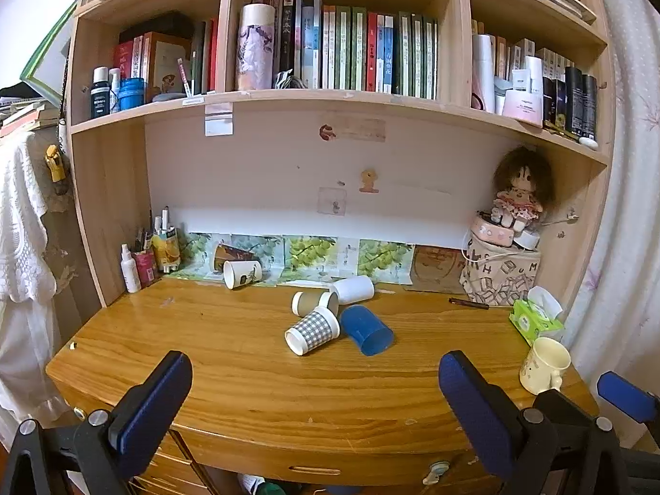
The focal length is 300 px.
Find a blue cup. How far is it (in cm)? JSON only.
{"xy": [367, 331], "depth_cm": 53.2}
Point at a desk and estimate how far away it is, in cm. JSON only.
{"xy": [235, 380], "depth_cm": 47.8}
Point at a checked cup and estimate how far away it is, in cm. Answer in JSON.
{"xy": [313, 331], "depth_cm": 53.0}
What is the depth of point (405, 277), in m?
0.83
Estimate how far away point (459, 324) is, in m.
0.63
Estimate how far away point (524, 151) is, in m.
0.61
